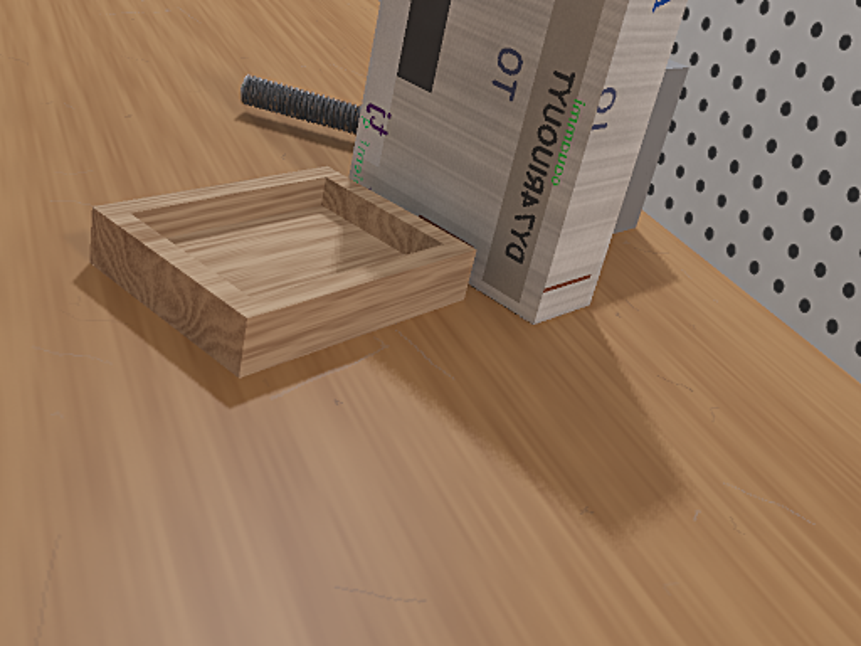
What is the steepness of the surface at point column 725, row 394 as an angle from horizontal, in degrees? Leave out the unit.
0

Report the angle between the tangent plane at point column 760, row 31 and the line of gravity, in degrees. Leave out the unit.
0

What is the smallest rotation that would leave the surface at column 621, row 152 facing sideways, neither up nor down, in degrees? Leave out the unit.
0

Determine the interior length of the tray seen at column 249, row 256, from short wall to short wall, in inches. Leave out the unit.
2.7

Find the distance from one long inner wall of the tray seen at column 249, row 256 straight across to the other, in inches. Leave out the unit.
2.0

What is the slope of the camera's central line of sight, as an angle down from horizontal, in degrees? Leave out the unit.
28

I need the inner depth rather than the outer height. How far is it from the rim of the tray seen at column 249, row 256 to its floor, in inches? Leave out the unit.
0.4

